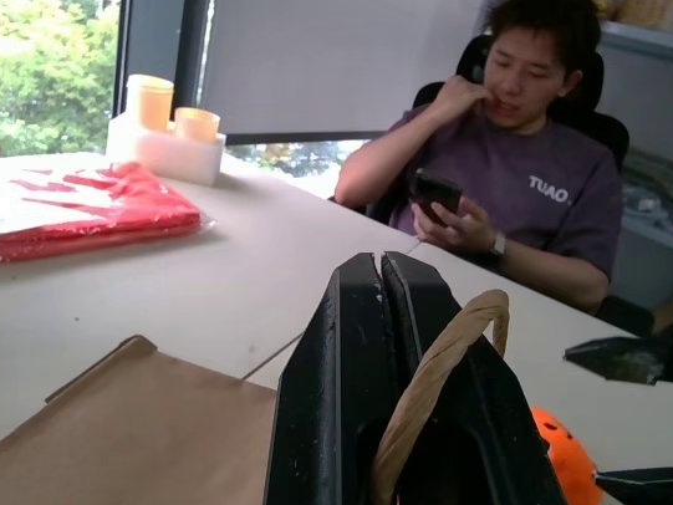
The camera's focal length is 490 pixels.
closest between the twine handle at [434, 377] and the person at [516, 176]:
twine handle
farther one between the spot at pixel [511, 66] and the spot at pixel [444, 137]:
spot at pixel [444, 137]
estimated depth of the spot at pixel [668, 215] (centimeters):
144.5
